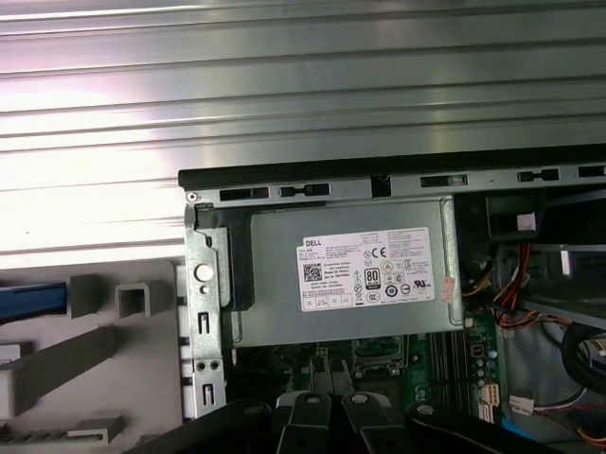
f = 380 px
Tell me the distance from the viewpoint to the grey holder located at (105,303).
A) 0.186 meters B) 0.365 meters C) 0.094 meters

B)

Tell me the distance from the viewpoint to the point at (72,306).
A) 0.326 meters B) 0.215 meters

A)

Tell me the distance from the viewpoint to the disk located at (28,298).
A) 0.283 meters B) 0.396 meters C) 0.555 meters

A)

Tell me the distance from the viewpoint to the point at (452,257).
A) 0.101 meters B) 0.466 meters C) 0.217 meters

C)

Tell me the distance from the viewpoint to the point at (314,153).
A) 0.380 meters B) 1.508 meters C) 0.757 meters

A)

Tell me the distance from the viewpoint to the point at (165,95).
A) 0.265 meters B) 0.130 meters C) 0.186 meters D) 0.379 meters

D)

